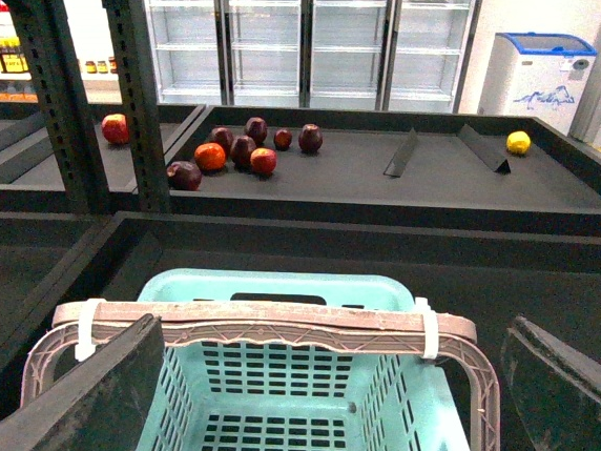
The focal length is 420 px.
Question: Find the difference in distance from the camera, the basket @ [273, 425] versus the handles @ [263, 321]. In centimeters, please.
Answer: 27.3

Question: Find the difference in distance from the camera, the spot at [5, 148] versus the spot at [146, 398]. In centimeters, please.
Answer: 131.2

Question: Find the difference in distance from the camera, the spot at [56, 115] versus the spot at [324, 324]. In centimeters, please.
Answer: 50.3

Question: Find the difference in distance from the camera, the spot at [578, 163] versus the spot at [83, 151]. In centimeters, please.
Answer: 40.6

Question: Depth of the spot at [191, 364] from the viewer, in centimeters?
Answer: 50.3

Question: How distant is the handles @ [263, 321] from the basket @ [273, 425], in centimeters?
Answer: 33.6

